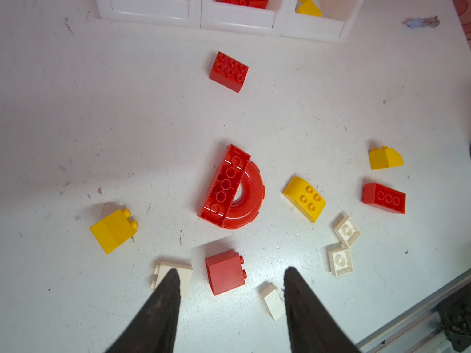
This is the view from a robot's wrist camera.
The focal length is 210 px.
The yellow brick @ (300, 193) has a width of 3.5 centimeters.
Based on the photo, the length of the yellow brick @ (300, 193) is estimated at 6.0 centimeters.
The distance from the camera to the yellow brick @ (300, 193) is 29.2 centimeters.
